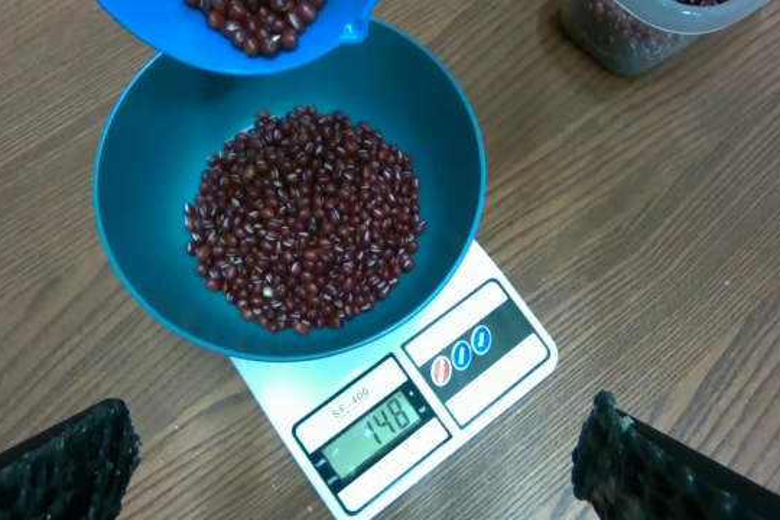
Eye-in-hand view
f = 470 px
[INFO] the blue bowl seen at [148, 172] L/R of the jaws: Left.
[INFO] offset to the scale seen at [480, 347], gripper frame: 2.6 inches right, 3.4 inches down and 5.7 inches forward.
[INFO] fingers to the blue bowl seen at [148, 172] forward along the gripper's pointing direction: 6.1 inches.
